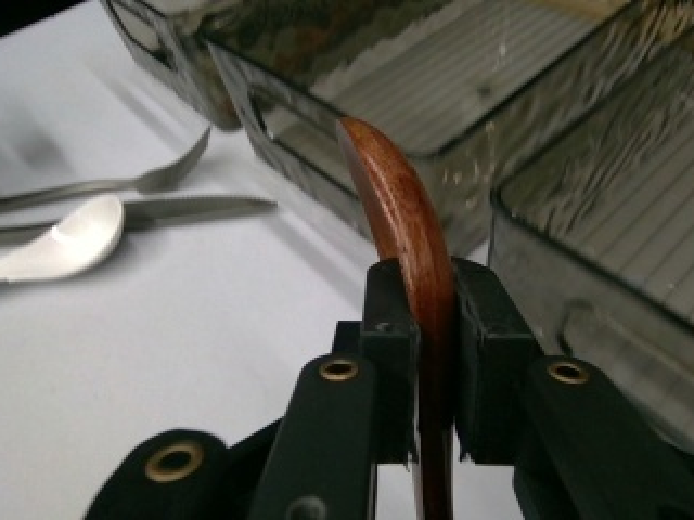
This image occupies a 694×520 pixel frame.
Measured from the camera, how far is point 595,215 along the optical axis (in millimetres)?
215

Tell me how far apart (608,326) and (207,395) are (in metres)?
0.16

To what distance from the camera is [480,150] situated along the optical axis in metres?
0.17

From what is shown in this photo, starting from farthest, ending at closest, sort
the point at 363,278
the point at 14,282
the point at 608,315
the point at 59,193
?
the point at 59,193 > the point at 14,282 > the point at 363,278 > the point at 608,315

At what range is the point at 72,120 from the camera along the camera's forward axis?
35.5 cm

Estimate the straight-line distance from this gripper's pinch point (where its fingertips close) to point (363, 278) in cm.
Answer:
11.0

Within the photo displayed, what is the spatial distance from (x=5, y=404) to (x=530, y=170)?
24.0cm

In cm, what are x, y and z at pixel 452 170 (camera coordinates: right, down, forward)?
(3.7, -3.1, 16.3)

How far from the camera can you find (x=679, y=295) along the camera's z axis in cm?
18.3

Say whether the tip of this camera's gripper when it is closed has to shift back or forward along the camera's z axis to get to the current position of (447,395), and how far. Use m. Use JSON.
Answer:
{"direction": "back", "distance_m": 0.028}

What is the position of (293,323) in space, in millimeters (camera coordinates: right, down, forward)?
(-23, 29, 214)

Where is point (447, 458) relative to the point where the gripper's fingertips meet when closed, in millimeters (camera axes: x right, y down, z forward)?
(2, 29, -28)

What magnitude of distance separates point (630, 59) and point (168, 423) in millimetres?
266

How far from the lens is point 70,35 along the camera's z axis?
1.457 ft

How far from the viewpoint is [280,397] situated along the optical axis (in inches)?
7.64

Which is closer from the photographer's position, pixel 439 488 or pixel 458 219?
pixel 439 488

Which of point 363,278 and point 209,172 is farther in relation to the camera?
point 209,172

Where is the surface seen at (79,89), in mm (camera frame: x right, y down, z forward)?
(-208, -133, 381)

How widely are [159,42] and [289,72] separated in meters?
0.08

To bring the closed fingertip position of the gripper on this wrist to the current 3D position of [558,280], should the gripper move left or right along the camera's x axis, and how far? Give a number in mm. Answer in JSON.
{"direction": "right", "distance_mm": 44}

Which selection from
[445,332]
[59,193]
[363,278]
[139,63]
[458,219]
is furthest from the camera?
[139,63]

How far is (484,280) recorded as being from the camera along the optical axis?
0.09 metres

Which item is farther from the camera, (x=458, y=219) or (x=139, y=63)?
(x=139, y=63)

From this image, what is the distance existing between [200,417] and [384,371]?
14.8 centimetres

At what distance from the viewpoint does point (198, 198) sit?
10.55 inches

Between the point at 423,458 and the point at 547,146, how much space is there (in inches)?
4.15

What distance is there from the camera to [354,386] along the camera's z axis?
6.4cm
